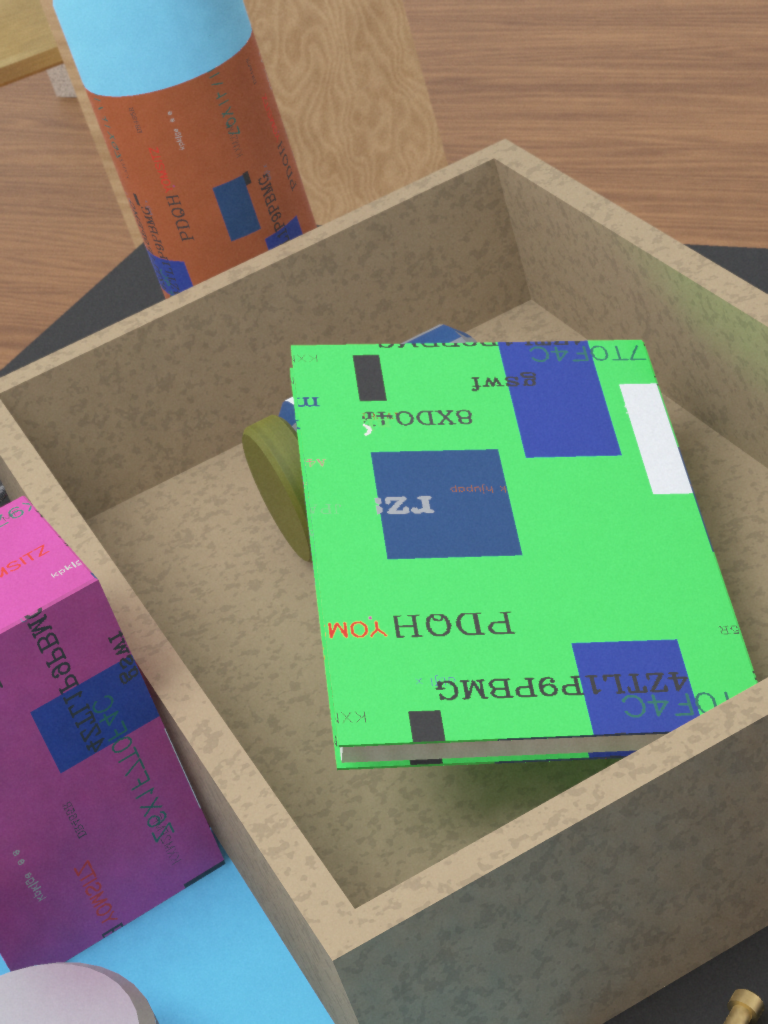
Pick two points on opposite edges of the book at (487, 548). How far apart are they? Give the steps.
True size ≈ 13.6 cm
Edges: (313, 569), (703, 523)
Size in pixels = sqrt((703 - 313)^2 + (569 - 523)^2) = 393 px
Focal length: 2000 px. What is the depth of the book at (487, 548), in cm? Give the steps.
Depth = focal length * true size / size in pixels = 2000 * 13.6 / 393 = 69.2 cm
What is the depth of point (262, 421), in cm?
76.1
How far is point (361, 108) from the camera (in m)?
2.434
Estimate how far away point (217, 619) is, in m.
0.769
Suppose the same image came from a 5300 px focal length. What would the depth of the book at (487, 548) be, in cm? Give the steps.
Depth = focal length * true size / size in pixels = 5300 * 13.6 / 393 = 183.4 cm
